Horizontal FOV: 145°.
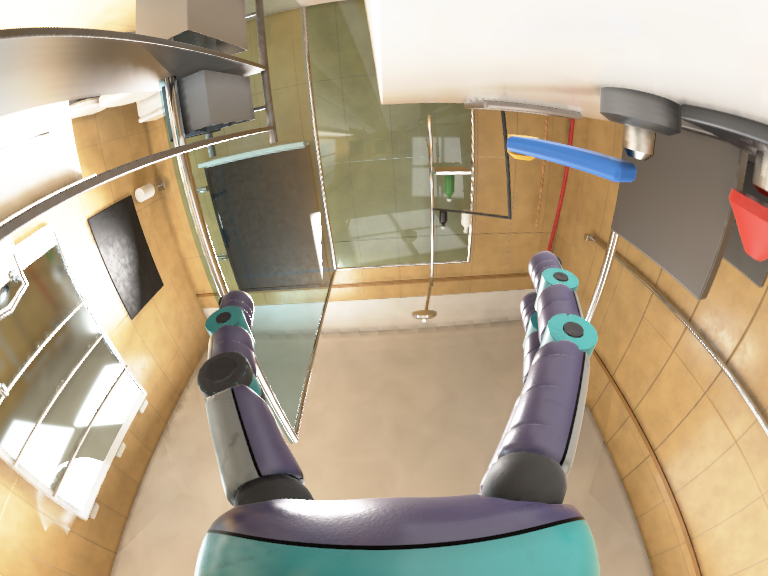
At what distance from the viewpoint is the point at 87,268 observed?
1.254 metres

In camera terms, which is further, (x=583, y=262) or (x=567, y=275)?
(x=583, y=262)

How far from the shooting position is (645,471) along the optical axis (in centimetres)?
104.0

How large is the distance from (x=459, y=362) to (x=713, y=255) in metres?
2.286

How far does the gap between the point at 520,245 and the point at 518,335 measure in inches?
32.20

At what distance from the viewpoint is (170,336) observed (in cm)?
210.2

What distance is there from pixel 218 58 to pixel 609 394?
7.991 ft

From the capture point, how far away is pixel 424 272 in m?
2.437

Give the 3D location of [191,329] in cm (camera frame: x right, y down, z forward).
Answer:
(-179.9, 38.8, 241.9)

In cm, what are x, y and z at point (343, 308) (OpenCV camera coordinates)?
(-35.4, 17.9, 262.3)

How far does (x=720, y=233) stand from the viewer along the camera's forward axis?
15.2 centimetres

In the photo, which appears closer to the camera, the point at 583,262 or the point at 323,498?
the point at 323,498

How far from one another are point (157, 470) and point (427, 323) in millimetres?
2599

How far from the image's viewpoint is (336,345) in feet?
8.603

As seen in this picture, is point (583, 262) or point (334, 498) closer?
point (334, 498)

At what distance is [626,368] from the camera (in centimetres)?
138.6

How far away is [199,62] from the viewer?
0.395 m

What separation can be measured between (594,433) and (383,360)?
5.745 ft

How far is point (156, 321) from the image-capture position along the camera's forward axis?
1941 millimetres

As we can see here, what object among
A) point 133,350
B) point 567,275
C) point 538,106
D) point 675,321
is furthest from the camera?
point 133,350

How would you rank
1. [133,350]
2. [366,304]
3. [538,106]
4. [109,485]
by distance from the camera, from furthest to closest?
[366,304], [133,350], [109,485], [538,106]

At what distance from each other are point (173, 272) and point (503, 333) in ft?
9.827

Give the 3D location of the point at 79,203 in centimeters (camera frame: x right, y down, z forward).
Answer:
(-190.0, -52.7, 114.7)
